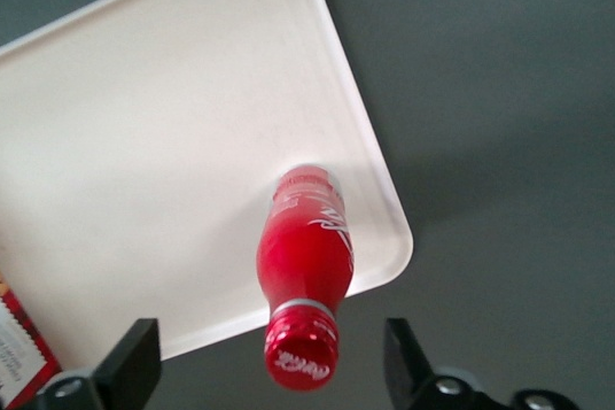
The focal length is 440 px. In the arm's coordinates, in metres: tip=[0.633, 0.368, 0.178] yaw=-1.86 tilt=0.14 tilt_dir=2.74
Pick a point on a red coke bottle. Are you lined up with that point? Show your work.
Red coke bottle: at (303, 261)
Where the gripper would land: (274, 274)
Gap right in the image ≈ 0.012 m
Gap up in the image ≈ 0.004 m
Image right, in the arm's axes = (cos(yaw), sin(yaw)) = (cos(-1.86), sin(-1.86)) = (-0.285, -0.958)
Image up, in the arm's axes = (-sin(yaw), cos(yaw)) = (0.958, -0.285)
Move = gap right × image right + gap up × image up = 0.012 × (-0.285, -0.958) + 0.004 × (0.958, -0.285) = (0.000, -0.013) m
New position = tip + move = (0.633, 0.368) + (0.000, -0.013) = (0.633, 0.355) m
Distance to move = √(0.000² + (-0.013)²) = 0.013 m
Lined up (within 0.02 m)? 0.013 < 0.02, so yes
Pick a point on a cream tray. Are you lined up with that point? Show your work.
Cream tray: at (130, 145)
Where the gripper would land: (274, 274)
Gap right in the image ≈ -0.115 m
Gap up in the image ≈ 0.033 m
Image right, in the arm's axes = (cos(yaw), sin(yaw)) = (cos(-1.86), sin(-1.86)) = (-0.285, -0.958)
Image up, in the arm's axes = (-sin(yaw), cos(yaw)) = (0.958, -0.285)
Move = gap right × image right + gap up × image up = -0.115 × (-0.285, -0.958) + 0.033 × (0.958, -0.285) = (0.064, 0.101) m
New position = tip + move = (0.633, 0.368) + (0.064, 0.101) = (0.697, 0.469) m
Distance to move = √(0.064² + 0.101²) = 0.120 m
Lined up (within 0.02 m)? 0.120 ≥ 0.02, so no
